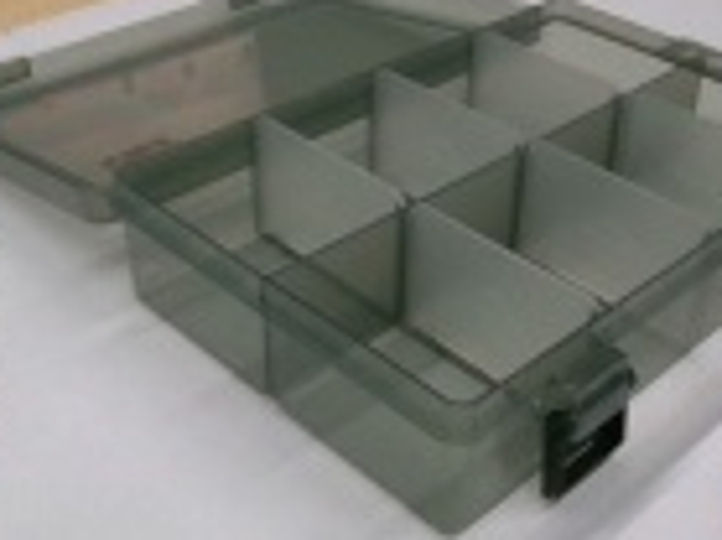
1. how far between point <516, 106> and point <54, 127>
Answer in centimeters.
16.1
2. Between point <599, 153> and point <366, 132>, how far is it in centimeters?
7.7
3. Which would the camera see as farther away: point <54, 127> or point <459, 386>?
point <54, 127>
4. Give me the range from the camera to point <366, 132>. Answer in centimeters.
37.1
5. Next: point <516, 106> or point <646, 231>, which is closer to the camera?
point <646, 231>
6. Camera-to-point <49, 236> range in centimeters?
35.5
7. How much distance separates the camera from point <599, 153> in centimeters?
35.5
